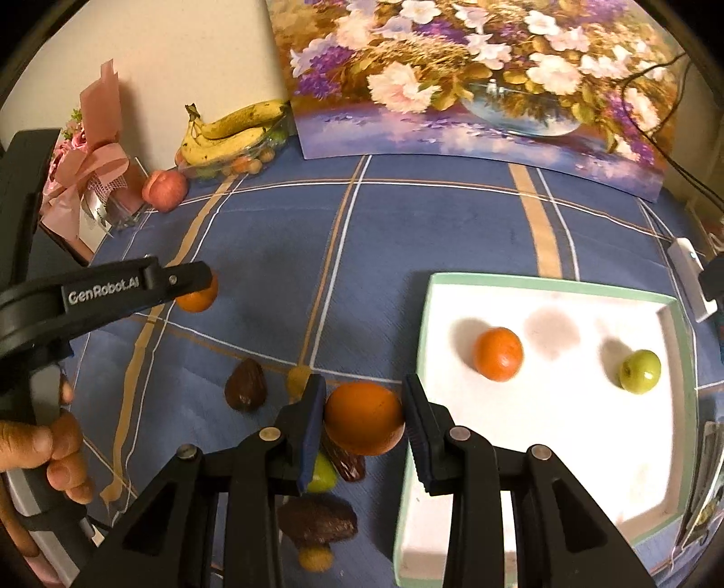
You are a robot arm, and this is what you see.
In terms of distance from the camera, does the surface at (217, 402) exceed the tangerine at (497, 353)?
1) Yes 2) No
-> 1
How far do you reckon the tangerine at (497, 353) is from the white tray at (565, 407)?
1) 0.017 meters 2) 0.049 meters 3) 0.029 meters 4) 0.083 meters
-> 4
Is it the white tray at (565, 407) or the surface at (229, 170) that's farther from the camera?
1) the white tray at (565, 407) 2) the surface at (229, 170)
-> 2
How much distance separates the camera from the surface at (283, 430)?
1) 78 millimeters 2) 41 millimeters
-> 1
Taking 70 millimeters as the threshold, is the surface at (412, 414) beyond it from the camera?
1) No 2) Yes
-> 2
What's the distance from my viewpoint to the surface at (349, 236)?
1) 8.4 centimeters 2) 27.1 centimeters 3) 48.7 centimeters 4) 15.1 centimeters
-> 2
